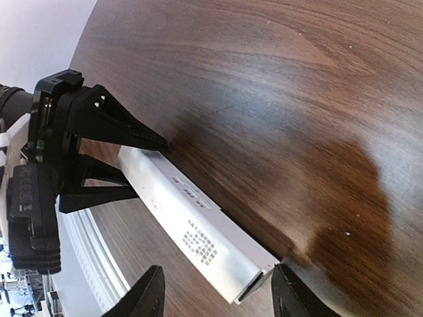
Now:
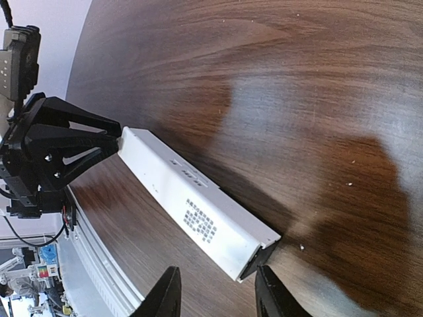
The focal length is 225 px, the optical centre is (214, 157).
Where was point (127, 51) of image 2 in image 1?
[153, 17]
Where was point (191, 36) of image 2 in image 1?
[228, 26]
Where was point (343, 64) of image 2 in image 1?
[380, 118]
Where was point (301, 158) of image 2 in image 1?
[310, 195]
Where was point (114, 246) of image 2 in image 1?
[98, 212]
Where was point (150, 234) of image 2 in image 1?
[139, 214]
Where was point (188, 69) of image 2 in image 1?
[216, 61]
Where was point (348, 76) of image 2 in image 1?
[381, 132]
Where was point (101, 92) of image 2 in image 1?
[116, 52]
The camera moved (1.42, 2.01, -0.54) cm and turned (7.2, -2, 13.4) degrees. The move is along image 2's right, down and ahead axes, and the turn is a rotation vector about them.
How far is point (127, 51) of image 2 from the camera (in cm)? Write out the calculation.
In image 1: (153, 17)
Lens distortion: too large to triangulate
Depth by eye ≈ 25.3 cm
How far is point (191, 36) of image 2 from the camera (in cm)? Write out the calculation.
In image 1: (228, 26)
Lens distortion: too large to triangulate
Depth by eye ≈ 17.0 cm
